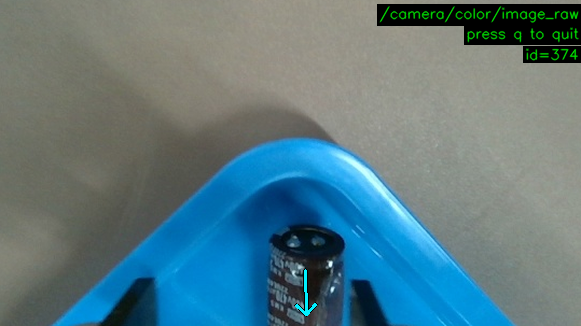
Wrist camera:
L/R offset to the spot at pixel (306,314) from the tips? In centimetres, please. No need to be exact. Right: 2 cm
